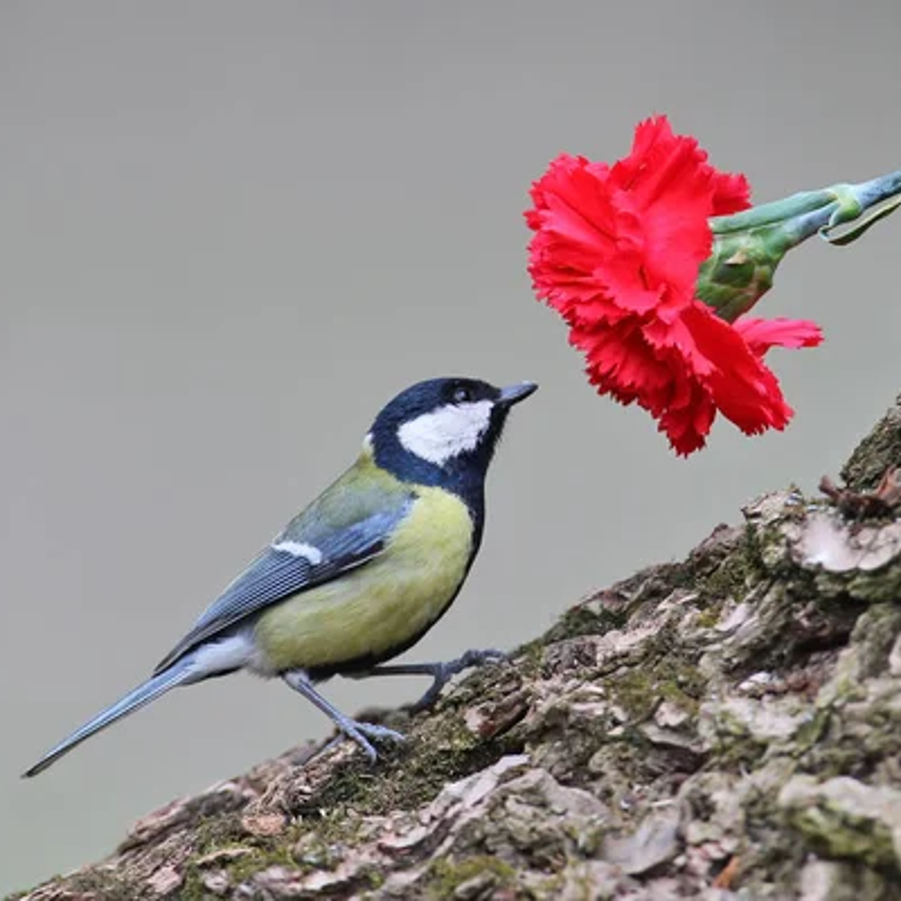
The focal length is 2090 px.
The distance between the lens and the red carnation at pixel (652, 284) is thirty-six centimetres.
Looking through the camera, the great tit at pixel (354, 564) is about forty-nine centimetres away.
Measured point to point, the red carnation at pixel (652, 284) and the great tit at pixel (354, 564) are sixteen centimetres apart.
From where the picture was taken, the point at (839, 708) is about thirty-two centimetres away.
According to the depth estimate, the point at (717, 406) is thirty-seven centimetres from the camera.
